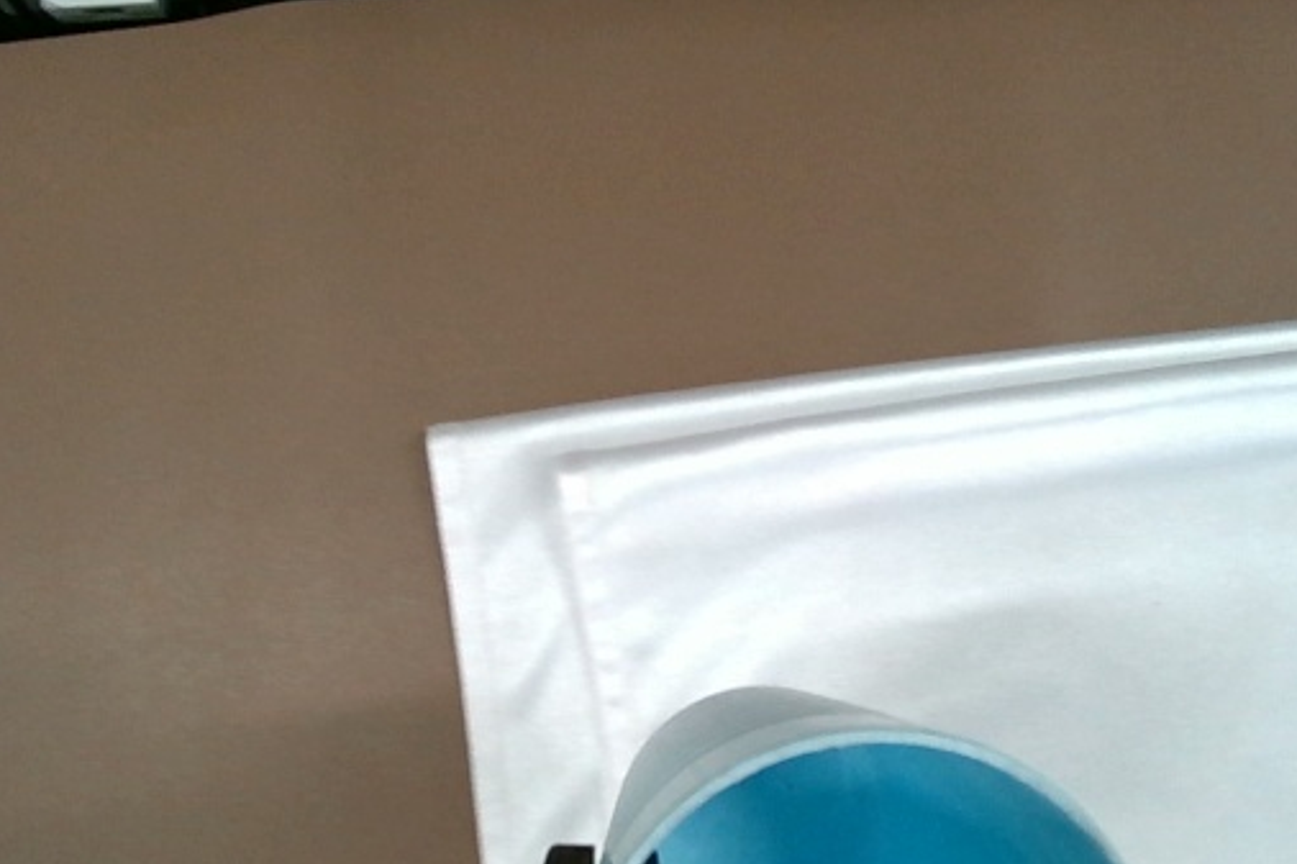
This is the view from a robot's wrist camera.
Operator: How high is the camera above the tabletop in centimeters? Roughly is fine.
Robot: It's 34 centimeters up.
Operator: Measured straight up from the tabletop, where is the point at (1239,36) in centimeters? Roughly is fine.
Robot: Its height is 0 centimeters.
